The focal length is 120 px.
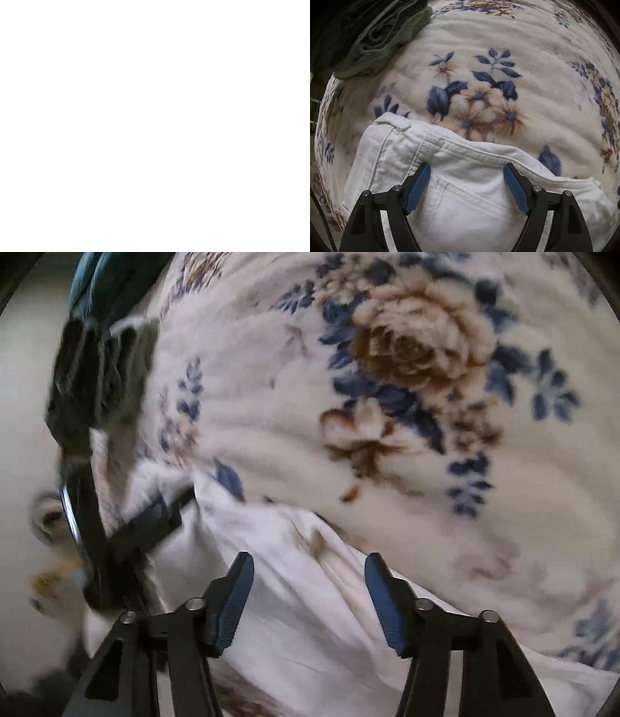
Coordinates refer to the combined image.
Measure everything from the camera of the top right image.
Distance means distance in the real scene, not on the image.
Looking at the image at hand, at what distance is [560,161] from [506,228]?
10.4cm

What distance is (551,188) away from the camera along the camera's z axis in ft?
0.33

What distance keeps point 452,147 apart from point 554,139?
0.403ft

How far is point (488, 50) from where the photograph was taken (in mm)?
159

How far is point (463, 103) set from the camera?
14.6cm

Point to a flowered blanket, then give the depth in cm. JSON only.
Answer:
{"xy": [532, 81], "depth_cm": 13.9}

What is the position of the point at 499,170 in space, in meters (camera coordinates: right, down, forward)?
(0.036, 0.042, 0.117)

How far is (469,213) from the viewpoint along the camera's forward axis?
4.09 inches

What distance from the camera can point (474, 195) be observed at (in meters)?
0.11

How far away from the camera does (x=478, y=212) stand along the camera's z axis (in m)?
0.10

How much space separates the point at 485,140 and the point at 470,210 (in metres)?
0.08

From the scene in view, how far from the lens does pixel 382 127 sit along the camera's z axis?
0.429 feet

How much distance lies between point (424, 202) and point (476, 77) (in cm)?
17.0

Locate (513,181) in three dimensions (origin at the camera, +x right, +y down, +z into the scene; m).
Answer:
(0.043, 0.045, 0.092)

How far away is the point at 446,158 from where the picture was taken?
120 millimetres

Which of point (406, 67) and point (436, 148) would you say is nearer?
point (436, 148)

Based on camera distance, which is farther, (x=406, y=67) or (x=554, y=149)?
(x=406, y=67)
